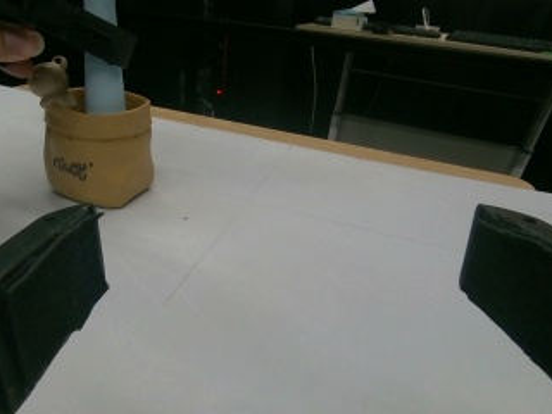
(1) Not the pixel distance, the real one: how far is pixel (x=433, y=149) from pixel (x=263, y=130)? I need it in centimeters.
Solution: about 129 cm
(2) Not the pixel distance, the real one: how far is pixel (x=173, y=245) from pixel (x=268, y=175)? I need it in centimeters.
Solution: about 14 cm
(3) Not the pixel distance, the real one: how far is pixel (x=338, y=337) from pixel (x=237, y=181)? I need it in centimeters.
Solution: about 19 cm
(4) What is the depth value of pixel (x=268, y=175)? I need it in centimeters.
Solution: about 37 cm
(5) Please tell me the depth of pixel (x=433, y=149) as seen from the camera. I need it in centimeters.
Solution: about 163 cm
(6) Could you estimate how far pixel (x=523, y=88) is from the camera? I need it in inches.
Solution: about 58 in
